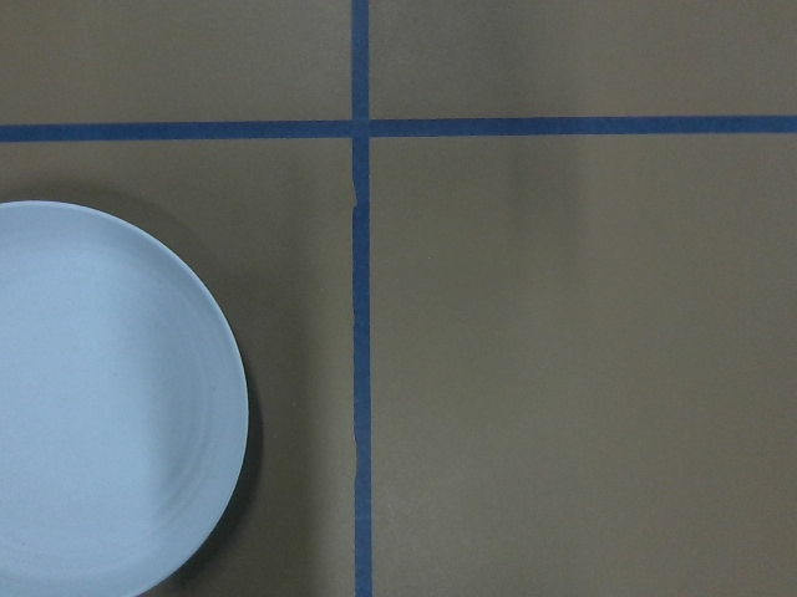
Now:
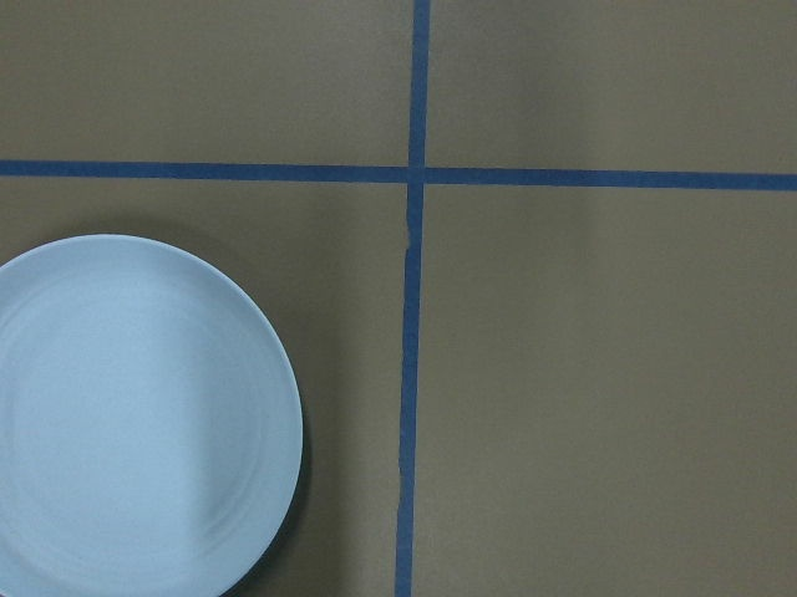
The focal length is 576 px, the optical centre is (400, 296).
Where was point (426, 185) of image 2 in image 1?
[372, 139]
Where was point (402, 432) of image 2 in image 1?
[356, 400]
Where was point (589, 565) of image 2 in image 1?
[553, 528]
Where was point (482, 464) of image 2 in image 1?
[440, 430]
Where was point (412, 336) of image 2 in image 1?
[363, 300]
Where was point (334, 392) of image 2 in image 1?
[283, 361]
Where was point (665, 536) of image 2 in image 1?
[630, 497]
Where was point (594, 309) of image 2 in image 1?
[552, 264]
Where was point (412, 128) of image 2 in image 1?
[355, 78]
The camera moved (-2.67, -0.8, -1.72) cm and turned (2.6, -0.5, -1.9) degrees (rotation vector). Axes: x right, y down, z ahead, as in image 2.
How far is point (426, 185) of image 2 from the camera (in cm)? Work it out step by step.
Same point in image 1: (372, 139)
Lens distortion: small
Corrected for the turn = (372, 139) rotated by (-2.6, 0.5, 1.9) degrees = (382, 166)
Shift in x = 382 − 426 = -44 px
Pixels from centre = 382 − 400 = -18 px
Depth = (focal length × move right − pixels from centre × move ahead) / shift = (576 × (-2.67) − (-18) × (-1.72)) / (-44) = (-1537.92 − 30.96) / (-44) = -1568.88 / (-44) = 35.7 cm
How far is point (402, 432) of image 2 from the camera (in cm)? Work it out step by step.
Same point in image 1: (356, 400)
Lens distortion: small
Corrected for the turn = (356, 400) rotated by (-2.6, 0.5, 1.9) degrees = (357, 426)
Shift in x = 357 − 402 = -45 px
Pixels from centre = 357 − 400 = -43 px
Depth = (focal length × move right − pixels from centre × move ahead) / shift = (576 × (-2.67) − (-43) × (-1.72)) / (-45) = (-1537.92 − 73.96) / (-45) = -1611.88 / (-45) = 35.8 cm
